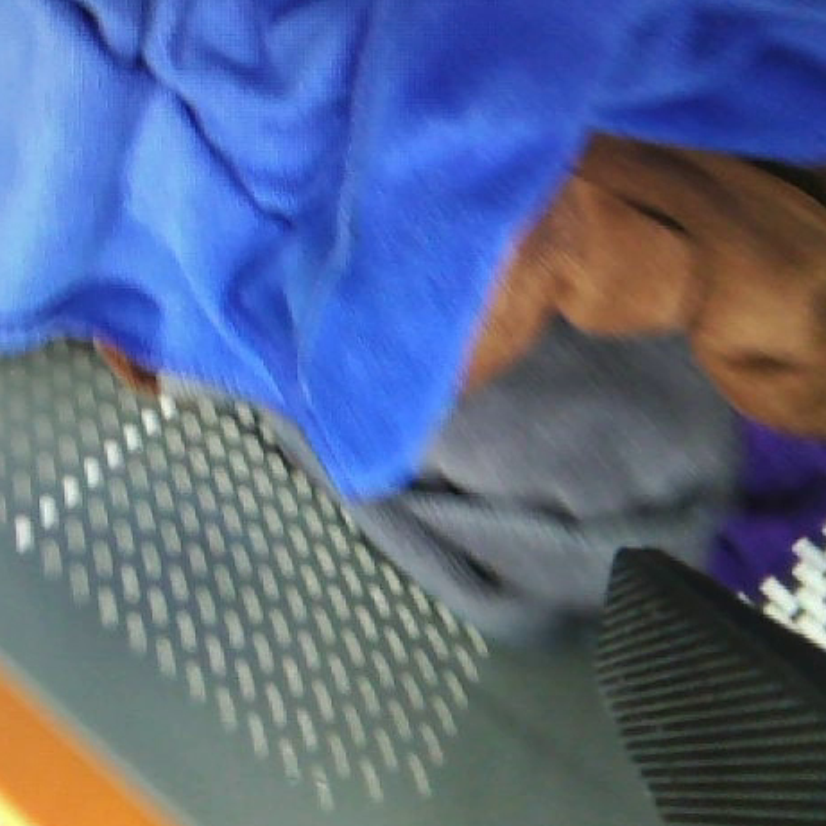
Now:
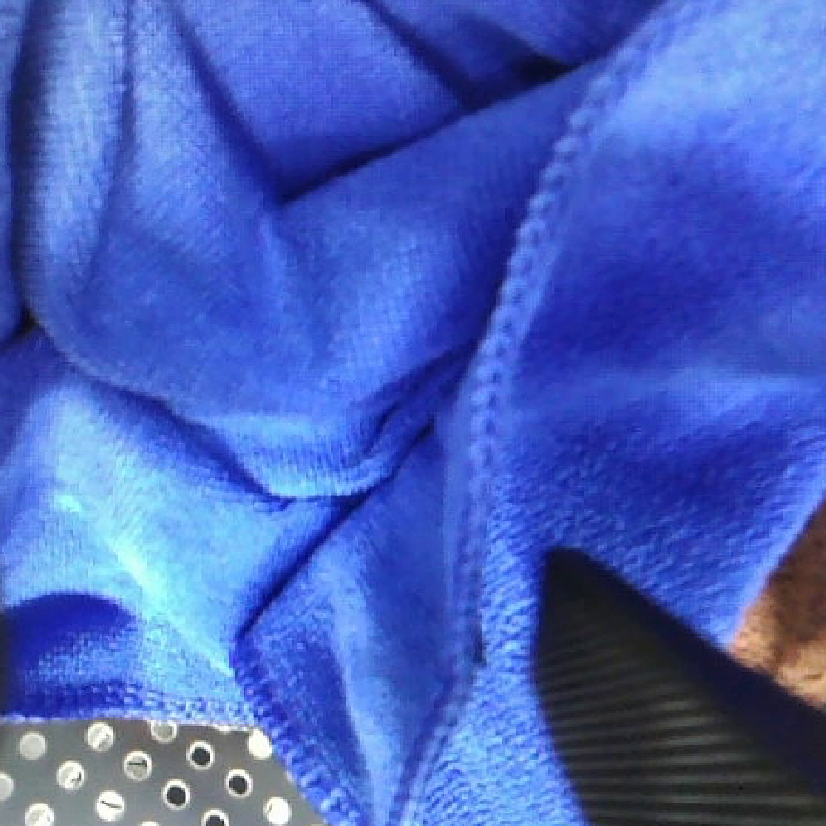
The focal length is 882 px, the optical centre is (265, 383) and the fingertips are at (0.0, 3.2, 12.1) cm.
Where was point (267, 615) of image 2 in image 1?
[246, 278]
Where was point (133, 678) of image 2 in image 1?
[157, 338]
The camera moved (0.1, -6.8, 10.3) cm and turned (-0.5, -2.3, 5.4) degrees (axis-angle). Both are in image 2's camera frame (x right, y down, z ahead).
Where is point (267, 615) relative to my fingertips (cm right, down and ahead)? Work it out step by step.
In image 1: (246, 278)
Lens distortion: small
With the camera's turn undone = (246, 278) rotated by (0.5, 2.3, -5.4) degrees = (271, 271)
Shift in y = 271 - 615 = -344 px
Pixels from centre = 271 - 383 = -112 px
Depth = (focal length * move down - pixels from centre * move ahead) / shift = (882 * (-6.8) - (-112) * 10.3) / (-344) = (-5997.6 - (-1153.6)) / (-344) = -4844 / (-344) = 14.1 cm
Right of the camera = (x - centre x) * depth / focal length = (267 - 265) * 14.1 / 882 = 0.0 cm
Down from the camera = (y - centre y) * depth / focal length = (615 - 383) * 14.1 / 882 = 3.7 cm
Offset = (right, down, depth) - fingertips = (0.0, 3.7, 14.1) - (0.0, 3.2, 12.1) = (0.0, 0.5, 2.0) cm
Between the fingers? no
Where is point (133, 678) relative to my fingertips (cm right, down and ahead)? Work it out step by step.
In image 1: (157, 338)
Lens distortion: small
With the camera's turn undone = (157, 338) rotated by (0.5, 2.3, -5.4) degrees = (189, 339)
Shift in y = 339 - 678 = -339 px
Pixels from centre = 339 - 383 = -44 px
Depth = (focal length * move down - pixels from centre * move ahead) / shift = (882 * (-6.8) - (-44) * 10.3) / (-339) = (-5997.6 - (-453.2)) / (-339) = -5544.4 / (-339) = 16.4 cm
Right of the camera = (x - centre x) * depth / focal length = (133 - 265) * 16.4 / 882 = -2.5 cm
Down from the camera = (y - centre y) * depth / focal length = (678 - 383) * 16.4 / 882 = 5.5 cm
Offset = (right, down, depth) - fingertips = (-2.5, 5.5, 16.4) - (0.0, 3.2, 12.1) = (-2.5, 2.3, 4.3) cm
Between the fingers? no
